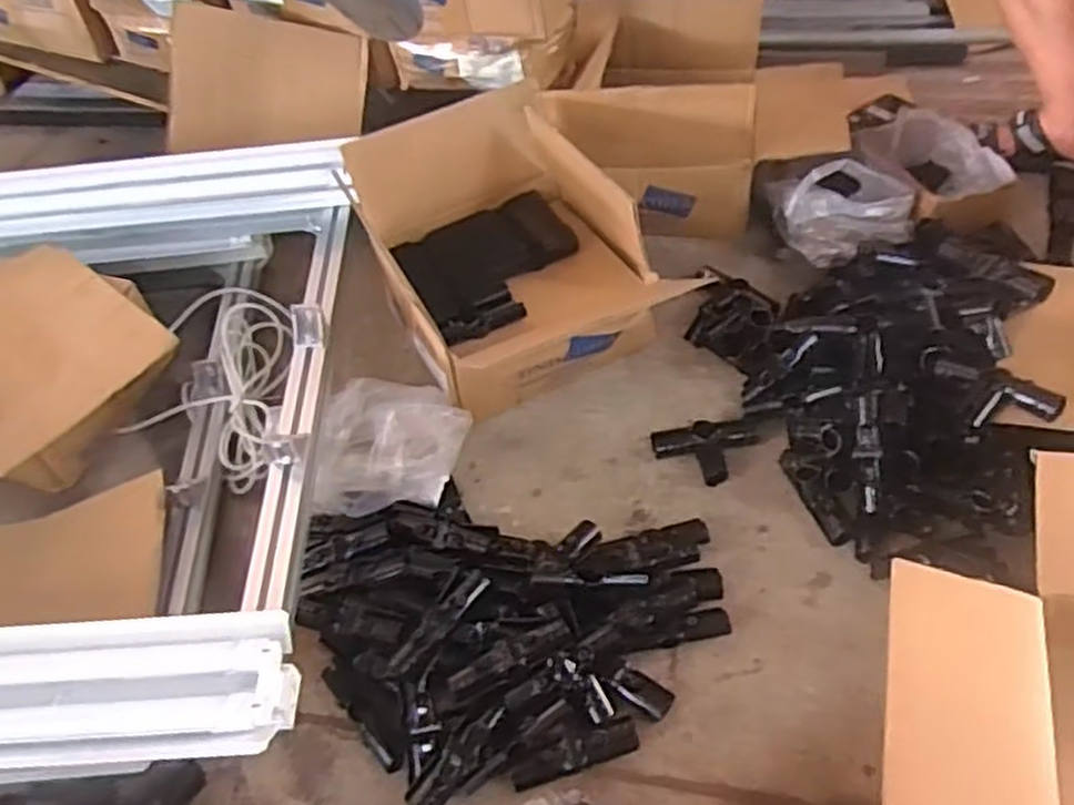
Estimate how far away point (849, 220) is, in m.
1.158
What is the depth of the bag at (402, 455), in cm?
101.1
